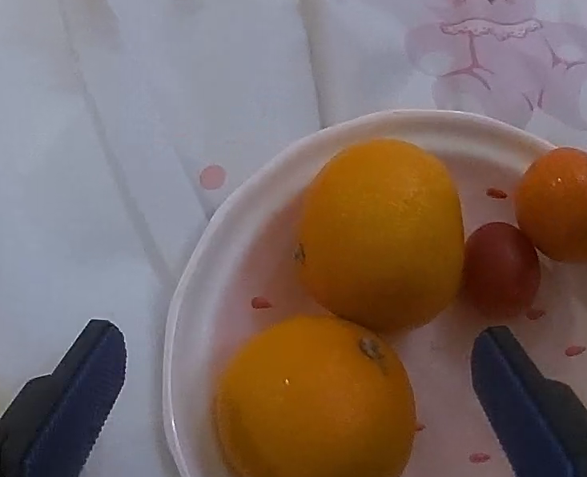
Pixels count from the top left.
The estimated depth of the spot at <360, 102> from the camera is 0.202 meters.
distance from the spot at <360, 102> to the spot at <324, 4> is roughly 0.050 meters
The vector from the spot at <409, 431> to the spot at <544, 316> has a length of 0.094 meters.
